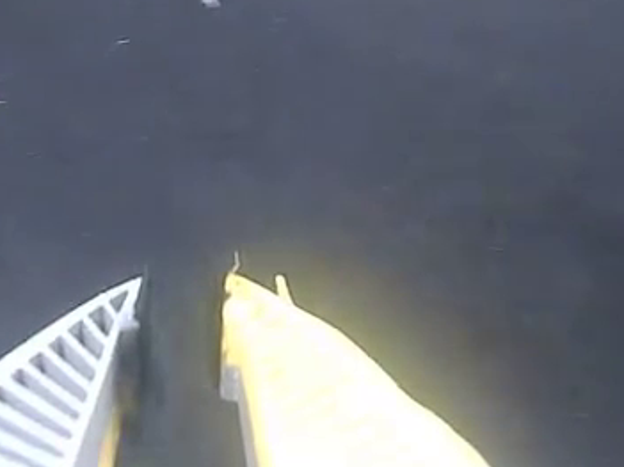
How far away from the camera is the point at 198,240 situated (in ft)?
0.890

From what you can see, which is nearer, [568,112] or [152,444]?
[152,444]

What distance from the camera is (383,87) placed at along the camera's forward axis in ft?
0.991

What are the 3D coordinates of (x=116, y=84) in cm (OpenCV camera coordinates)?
(-7.1, -5.4, 28.6)

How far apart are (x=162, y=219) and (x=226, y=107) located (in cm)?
4.9

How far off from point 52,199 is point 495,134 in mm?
161

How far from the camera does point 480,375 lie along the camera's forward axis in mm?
272

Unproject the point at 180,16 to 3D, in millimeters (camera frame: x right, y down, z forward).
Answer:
(-50, -83, 300)

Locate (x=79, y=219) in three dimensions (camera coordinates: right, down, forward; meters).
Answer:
(-0.079, -0.004, 0.268)

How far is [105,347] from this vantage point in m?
0.106

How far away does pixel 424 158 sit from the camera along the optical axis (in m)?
0.294

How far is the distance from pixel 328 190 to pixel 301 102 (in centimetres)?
3.6

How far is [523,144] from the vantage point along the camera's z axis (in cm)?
30.3

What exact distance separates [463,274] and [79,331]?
191 mm

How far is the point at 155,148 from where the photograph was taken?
280 mm

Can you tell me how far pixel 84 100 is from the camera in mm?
282

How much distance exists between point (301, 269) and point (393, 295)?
32mm

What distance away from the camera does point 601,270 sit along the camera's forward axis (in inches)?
11.57

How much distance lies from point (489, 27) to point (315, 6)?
6.9 cm
